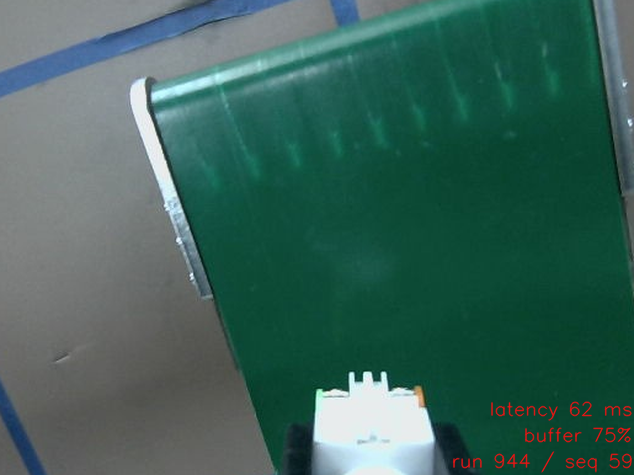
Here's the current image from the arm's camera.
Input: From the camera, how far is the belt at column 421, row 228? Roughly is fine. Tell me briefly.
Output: Its depth is about 203 millimetres.
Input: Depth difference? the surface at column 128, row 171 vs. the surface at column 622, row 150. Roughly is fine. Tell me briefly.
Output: Roughly 89 millimetres farther from the camera.
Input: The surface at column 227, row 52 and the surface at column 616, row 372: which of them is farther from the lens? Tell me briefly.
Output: The surface at column 227, row 52 is further away.
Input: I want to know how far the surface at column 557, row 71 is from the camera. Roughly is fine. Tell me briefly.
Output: Roughly 187 millimetres from the viewpoint.
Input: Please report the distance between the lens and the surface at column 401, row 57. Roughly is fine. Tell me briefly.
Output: The camera is 189 millimetres from the surface at column 401, row 57.
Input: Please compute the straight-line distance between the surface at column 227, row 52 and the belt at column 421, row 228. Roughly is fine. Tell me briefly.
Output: Somewhere around 127 millimetres.
